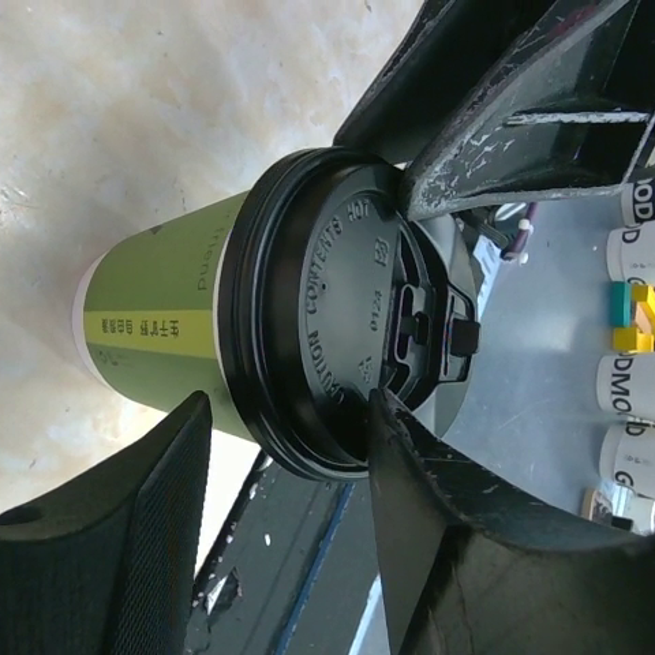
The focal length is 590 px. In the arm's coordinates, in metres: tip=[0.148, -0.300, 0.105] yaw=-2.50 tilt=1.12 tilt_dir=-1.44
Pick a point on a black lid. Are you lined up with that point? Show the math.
Black lid: pixel (335, 303)
Spot straight below the gripper: (286, 404)
Offset right in the image ≈ -0.001 m
Offset up in the image ≈ 0.025 m
Image right, in the arm's axes = (cos(yaw), sin(yaw)) = (cos(-2.50), sin(-2.50)) = (-0.801, -0.598)
Image up, in the arm's axes = (-sin(yaw), cos(yaw)) = (0.598, -0.801)
Move = offset right × image right + offset up × image up = -0.001 × (-0.801, -0.598) + 0.025 × (0.598, -0.801) = (0.016, -0.019) m
Target = tip + move = (0.148, -0.300) + (0.016, -0.019) = (0.164, -0.319) m
Distance to move = √(0.016² + (-0.019)²) = 0.025 m
Lined up (within 0.02 m)? 0.025 ≥ 0.02, so no
